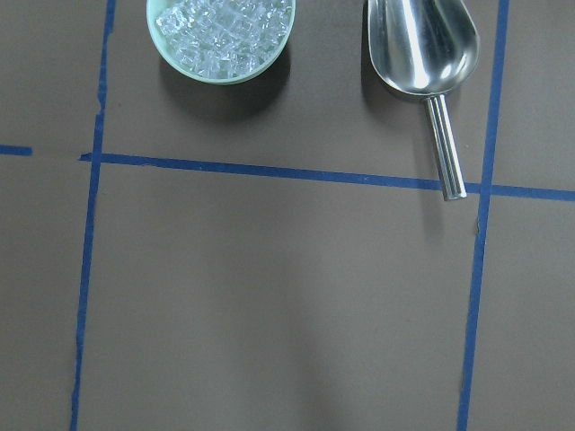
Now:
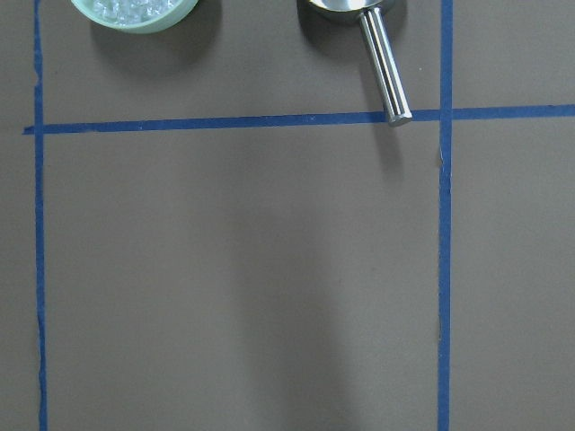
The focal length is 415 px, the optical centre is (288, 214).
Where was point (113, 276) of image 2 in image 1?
[159, 306]
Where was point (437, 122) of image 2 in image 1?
[478, 195]
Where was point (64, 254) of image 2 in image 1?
[110, 280]
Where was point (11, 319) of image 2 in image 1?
[48, 339]
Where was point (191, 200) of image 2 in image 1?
[243, 241]
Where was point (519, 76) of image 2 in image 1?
[552, 163]
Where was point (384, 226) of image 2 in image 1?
[421, 283]
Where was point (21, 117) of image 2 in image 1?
[79, 143]
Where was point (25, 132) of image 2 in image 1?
[82, 158]
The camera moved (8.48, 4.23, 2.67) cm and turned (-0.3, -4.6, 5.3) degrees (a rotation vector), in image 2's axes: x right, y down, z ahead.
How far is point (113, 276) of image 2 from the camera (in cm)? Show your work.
Same point in image 1: (159, 306)
Lens distortion: small
Corrected for the turn = (159, 306) rotated by (0.3, 4.6, -5.3) degrees = (203, 312)
Parallax in x = 203 - 113 = 90 px
Pixels from centre = 203 - 288 = -85 px
Depth = (focal length · move right - pixels from centre · move ahead) / parallax = (415 · 8.48 - (-85) · 2.67) / 90 = (3519.2 - (-226.95)) / 90 = 3746.15 / 90 = 41.6 cm
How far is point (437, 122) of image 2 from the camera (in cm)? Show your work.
Same point in image 1: (478, 195)
Lens distortion: small
Corrected for the turn = (478, 195) rotated by (0.3, 4.6, -5.3) degrees = (517, 172)
Parallax in x = 517 - 437 = 80 px
Pixels from centre = 517 - 288 = 229 px
Depth = (focal length · move right - pixels from centre · move ahead) / parallax = (415 · 8.48 - 229 · 2.67) / 80 = (3519.2 - 611.43) / 80 = 2907.77 / 80 = 36.3 cm
